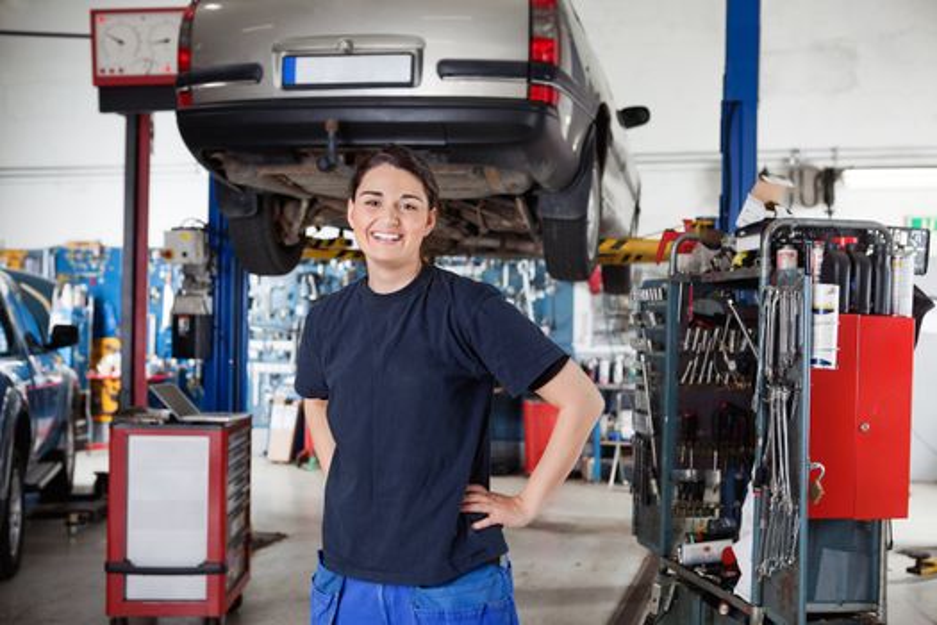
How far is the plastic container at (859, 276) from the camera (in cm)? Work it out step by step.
Opposite edges: (858, 246), (858, 313)
Actual size ≈ 19.4 cm
Size in the image = 313 − 246 = 67 px
Focal length ≈ 950 px
Depth = focal length × actual size ÷ size in the image = 950 × 19.4 ÷ 67 = 275.1 cm
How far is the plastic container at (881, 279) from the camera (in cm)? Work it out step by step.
Opposite edges: (881, 244), (881, 314)
Actual size ≈ 20.3 cm
Size in the image = 314 − 244 = 70 px
Depth = focal length × actual size ÷ size in the image = 950 × 20.3 ÷ 70 = 275.5 cm
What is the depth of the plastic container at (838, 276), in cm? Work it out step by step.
Opposite edges: (841, 249), (840, 312)
Actual size ≈ 18.0 cm
Size in the image = √((841 − 840)² + (312 − 249)²) = 63 px
Depth = focal length × actual size ÷ size in the image = 950 × 18.0 ÷ 63 = 271.4 cm
